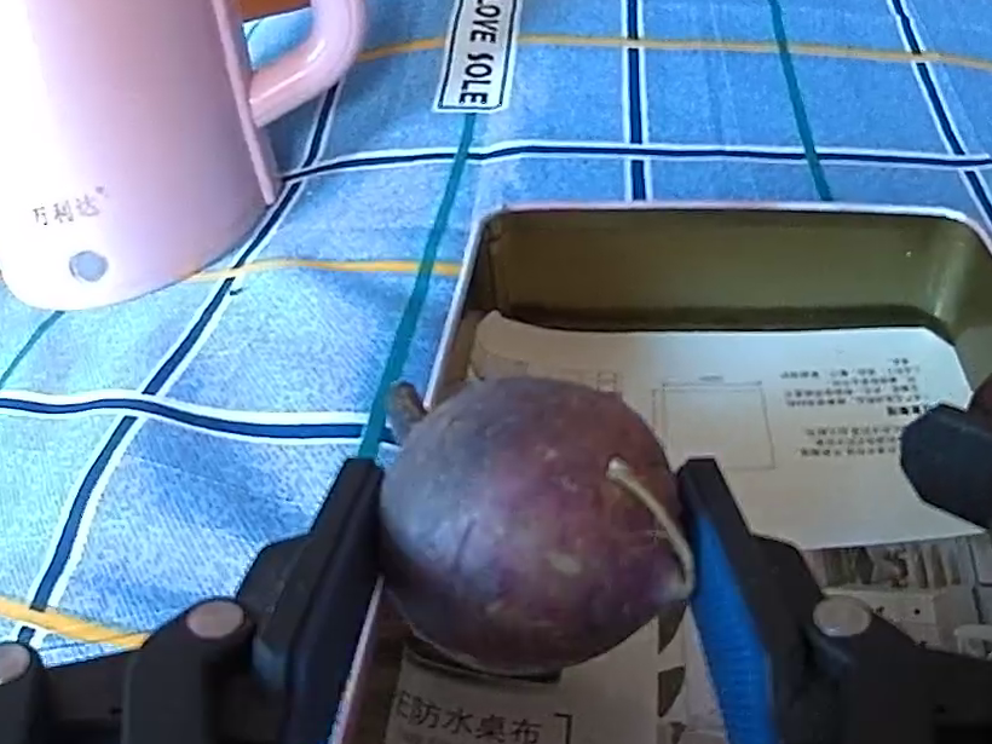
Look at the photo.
Is pulling the round purple passion fruit at pixel (x=532, y=524) to the right in the photo a way to move it away from the tall pink kettle? Answer: yes
Sliding the tall pink kettle straight sideways in the image until it meets the round purple passion fruit at pixel (x=532, y=524), which direction would it travel: right or left? Answer: right
Suppose a leash fixed at the camera lets a toy go as far as the tall pink kettle at most. Could the toy get to the round purple passion fruit at pixel (x=532, y=524)? Answer: yes
If a depth cutoff kept only the closer of the tall pink kettle and the round purple passion fruit at pixel (x=532, y=524), would the tall pink kettle be cut out? Answer: yes
